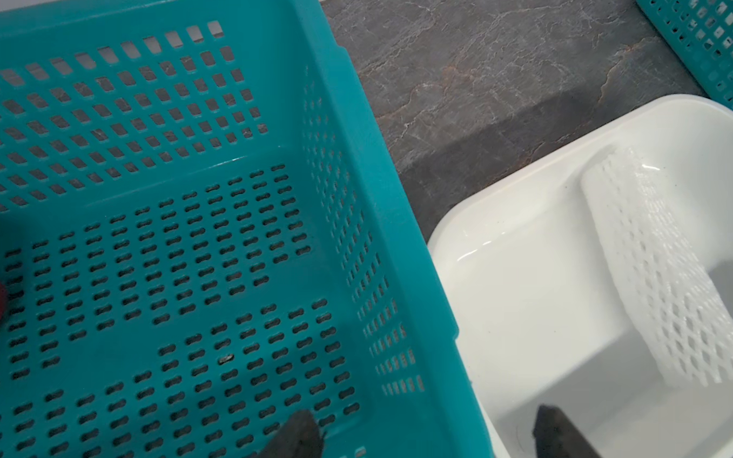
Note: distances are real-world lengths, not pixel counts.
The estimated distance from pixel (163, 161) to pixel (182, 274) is 7.2 cm.
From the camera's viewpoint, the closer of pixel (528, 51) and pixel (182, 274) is pixel (182, 274).
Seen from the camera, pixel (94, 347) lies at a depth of 24.5 cm.
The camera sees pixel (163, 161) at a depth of 26.4 cm.
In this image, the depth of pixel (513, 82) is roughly 29.7 cm.
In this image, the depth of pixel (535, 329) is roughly 23.2 cm.
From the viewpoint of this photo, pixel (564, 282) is 24.0 cm away.
